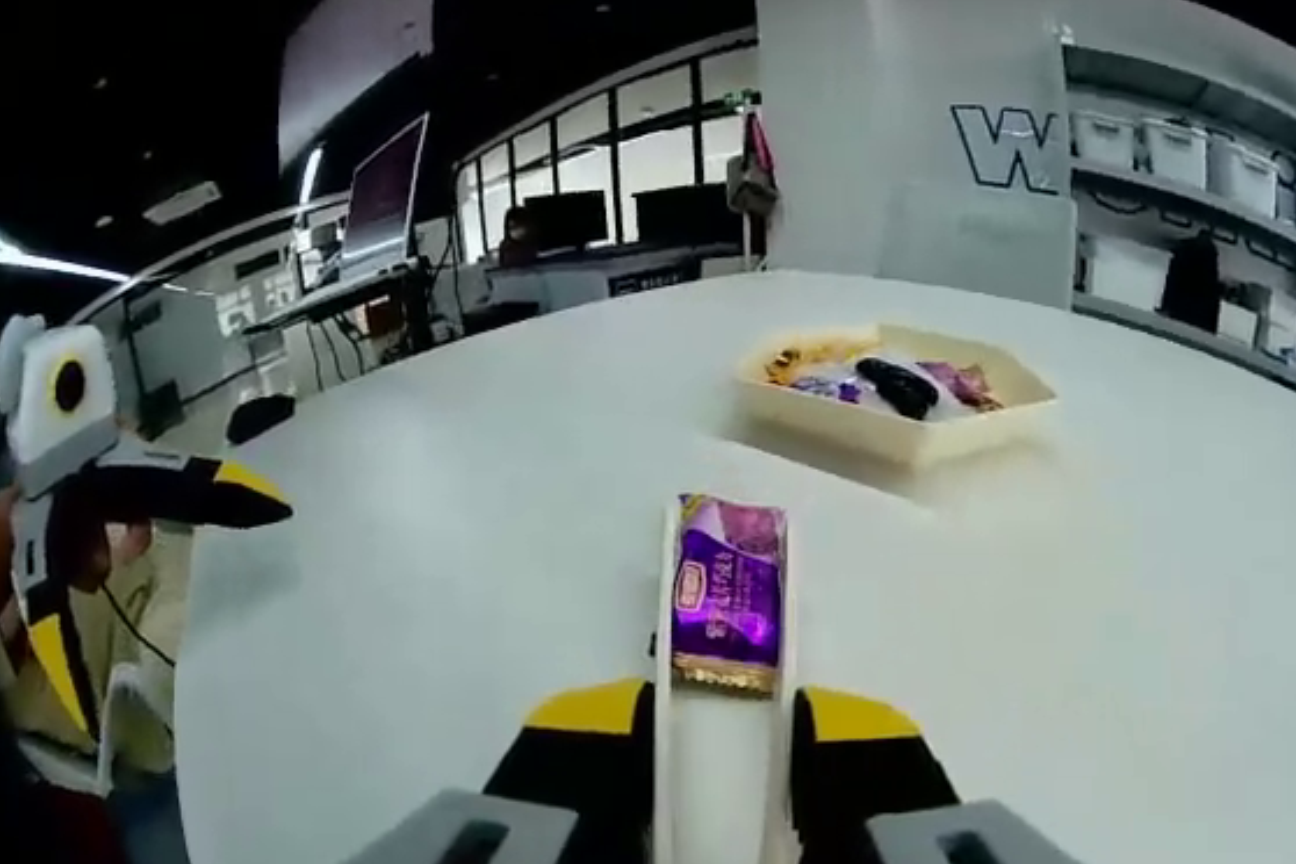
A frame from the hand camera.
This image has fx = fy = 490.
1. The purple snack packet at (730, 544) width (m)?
The physical width of the purple snack packet at (730, 544) comes out to 0.031 m.
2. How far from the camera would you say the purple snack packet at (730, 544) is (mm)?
The range from the camera to the purple snack packet at (730, 544) is 150 mm.
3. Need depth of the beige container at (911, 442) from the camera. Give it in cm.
Measured from the camera, the beige container at (911, 442) is 20.9 cm away.
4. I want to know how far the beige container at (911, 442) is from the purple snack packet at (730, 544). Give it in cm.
As the crow flies, the beige container at (911, 442) to the purple snack packet at (730, 544) is 10.8 cm.
